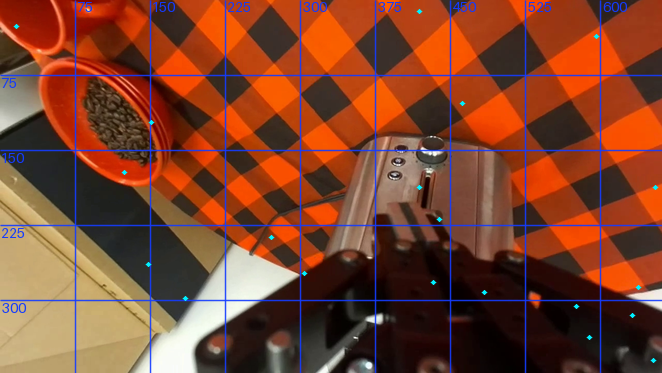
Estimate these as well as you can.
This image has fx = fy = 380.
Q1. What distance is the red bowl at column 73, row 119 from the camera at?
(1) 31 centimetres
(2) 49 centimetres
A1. 2

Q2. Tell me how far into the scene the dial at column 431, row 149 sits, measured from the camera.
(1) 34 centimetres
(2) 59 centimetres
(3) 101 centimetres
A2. 1

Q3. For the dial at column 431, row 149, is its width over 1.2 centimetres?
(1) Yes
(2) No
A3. 1

